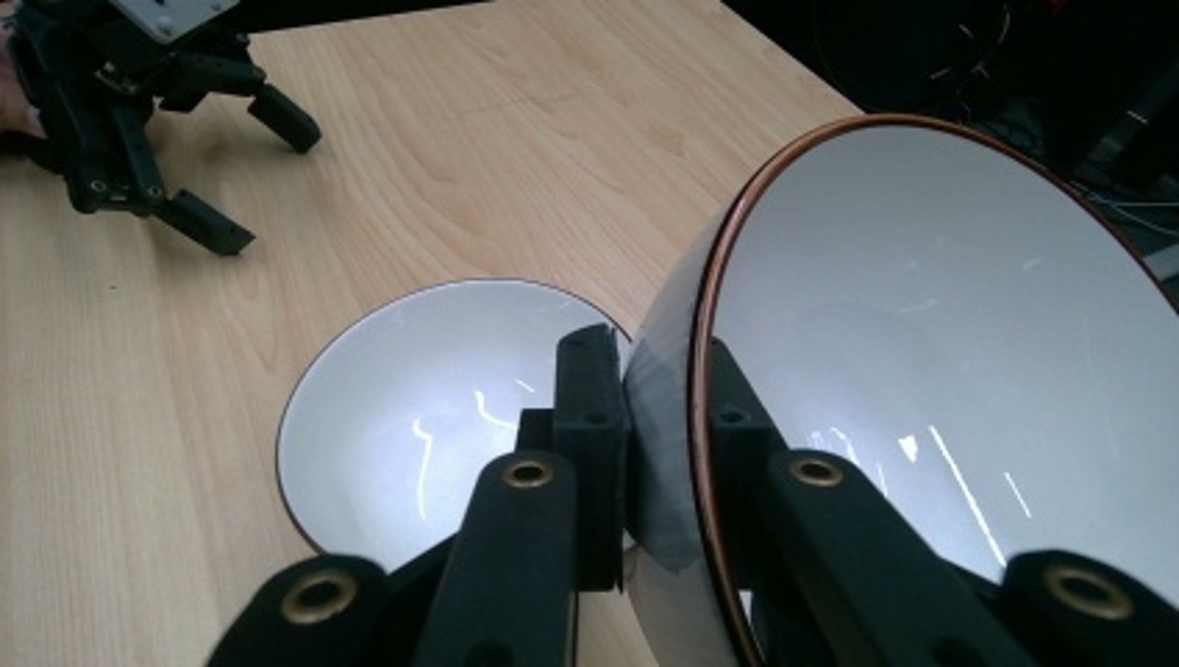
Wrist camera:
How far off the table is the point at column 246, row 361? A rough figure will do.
roughly 0 mm
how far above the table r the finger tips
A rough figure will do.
roughly 165 mm
